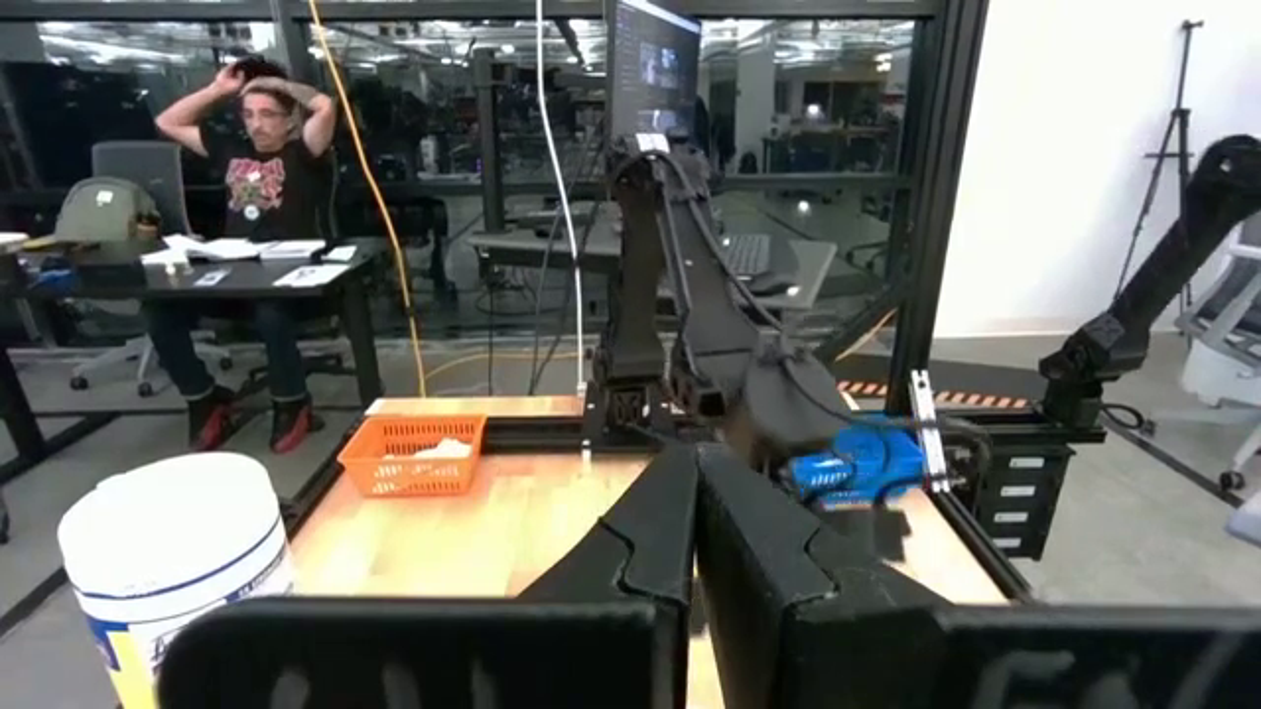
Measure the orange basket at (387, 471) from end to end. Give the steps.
Actual size ≈ 16.5 cm
Edge pixels: (339, 455), (477, 455)
Size in the image = 477 - 339 = 138 px
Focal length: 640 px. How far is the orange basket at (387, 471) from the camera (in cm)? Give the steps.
Depth = focal length · actual size / size in the image = 640 · 16.5 / 138 = 76.5 cm
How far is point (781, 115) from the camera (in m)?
3.252
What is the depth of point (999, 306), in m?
3.234
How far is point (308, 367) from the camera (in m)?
2.826
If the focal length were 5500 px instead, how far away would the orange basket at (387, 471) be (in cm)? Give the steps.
Depth = focal length · actual size / size in the image = 5500 · 16.5 / 138 = 657.6 cm
